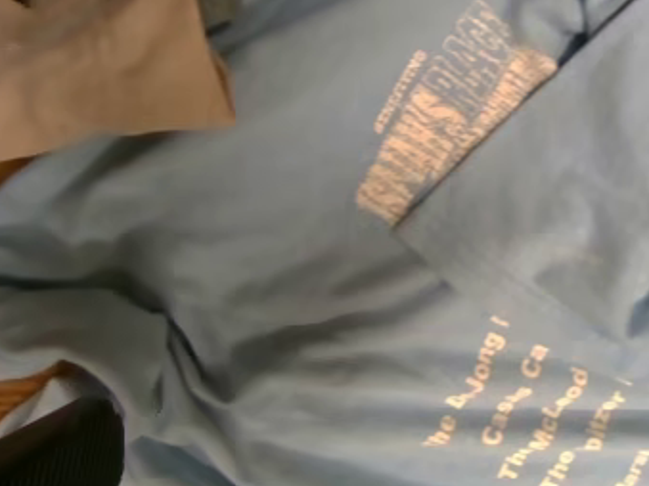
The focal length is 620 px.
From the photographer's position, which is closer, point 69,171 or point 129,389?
point 129,389

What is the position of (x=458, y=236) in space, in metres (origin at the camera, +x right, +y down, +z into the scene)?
(0.054, -0.003, 0.244)

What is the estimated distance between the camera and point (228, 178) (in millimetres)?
246

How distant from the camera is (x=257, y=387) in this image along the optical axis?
26.9cm

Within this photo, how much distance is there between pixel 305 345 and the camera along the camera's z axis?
26.3 cm

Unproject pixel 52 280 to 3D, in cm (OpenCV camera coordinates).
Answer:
(-10.0, 1.3, 25.1)

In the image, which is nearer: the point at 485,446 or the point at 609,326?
the point at 609,326

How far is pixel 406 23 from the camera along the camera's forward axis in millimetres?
223

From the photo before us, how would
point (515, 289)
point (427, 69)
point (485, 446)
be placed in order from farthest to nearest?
1. point (485, 446)
2. point (515, 289)
3. point (427, 69)

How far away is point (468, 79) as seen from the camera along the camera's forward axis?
22.6 centimetres

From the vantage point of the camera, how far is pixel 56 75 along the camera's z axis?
18.0cm

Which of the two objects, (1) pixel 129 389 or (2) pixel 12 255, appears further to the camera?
(2) pixel 12 255

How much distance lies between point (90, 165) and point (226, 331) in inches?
3.26

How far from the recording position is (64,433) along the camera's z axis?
3.50 inches

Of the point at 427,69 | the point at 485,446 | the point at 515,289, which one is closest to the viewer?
the point at 427,69

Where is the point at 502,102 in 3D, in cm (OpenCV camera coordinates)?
(6.8, -5.4, 22.8)

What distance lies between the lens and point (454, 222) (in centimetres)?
24.2

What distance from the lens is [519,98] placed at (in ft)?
0.746

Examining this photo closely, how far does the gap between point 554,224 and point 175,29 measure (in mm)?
156

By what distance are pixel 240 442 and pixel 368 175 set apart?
12.9cm

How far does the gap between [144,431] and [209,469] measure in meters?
0.034

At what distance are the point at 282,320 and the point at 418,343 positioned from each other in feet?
0.186

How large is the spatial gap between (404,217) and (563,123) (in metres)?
0.072
